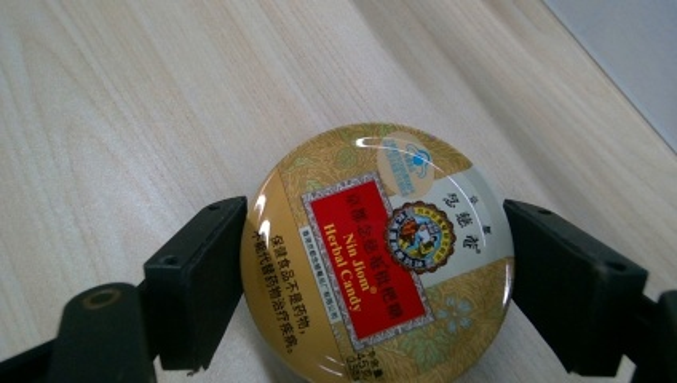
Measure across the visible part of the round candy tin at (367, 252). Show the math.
Actual span ≈ 5.9 cm
Opposite edges: (241, 252), (511, 252)
Apparent span = 511 - 241 = 270 px
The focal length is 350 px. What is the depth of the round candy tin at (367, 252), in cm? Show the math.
Depth = focal length * actual span / apparent span = 350 * 5.9 / 270 = 7.6 cm
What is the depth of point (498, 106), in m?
0.123
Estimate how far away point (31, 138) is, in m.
0.117
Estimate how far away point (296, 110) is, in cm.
12.1
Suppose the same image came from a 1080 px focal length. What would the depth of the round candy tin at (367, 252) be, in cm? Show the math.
Depth = focal length * actual span / apparent span = 1080 * 5.9 / 270 = 23.6 cm
